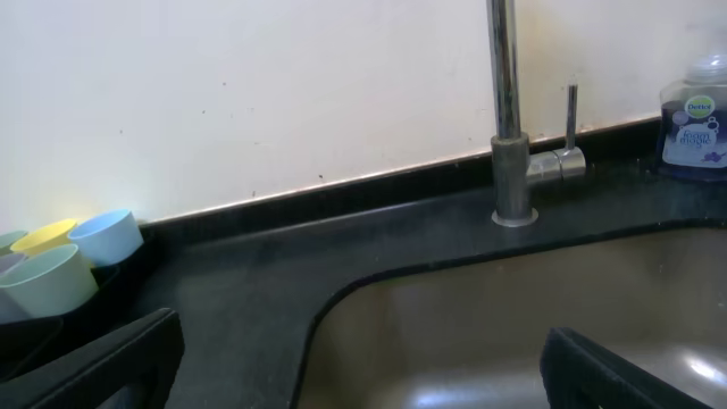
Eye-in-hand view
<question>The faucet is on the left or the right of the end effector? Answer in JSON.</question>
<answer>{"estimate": "right"}</answer>
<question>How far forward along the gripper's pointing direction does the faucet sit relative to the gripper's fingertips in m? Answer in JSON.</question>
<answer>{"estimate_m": 0.284}</answer>
